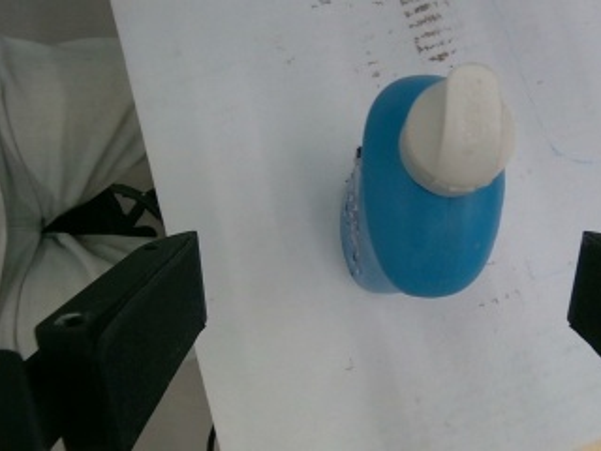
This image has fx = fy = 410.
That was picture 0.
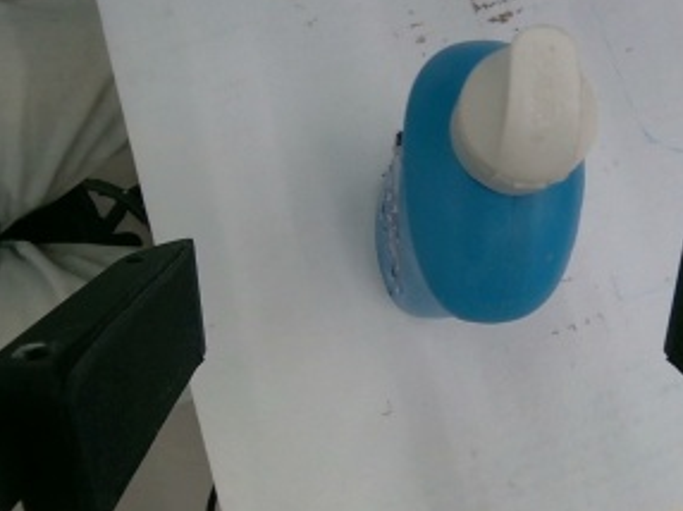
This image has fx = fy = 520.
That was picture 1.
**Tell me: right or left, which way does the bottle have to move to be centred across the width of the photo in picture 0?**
Left

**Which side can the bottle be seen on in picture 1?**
Right

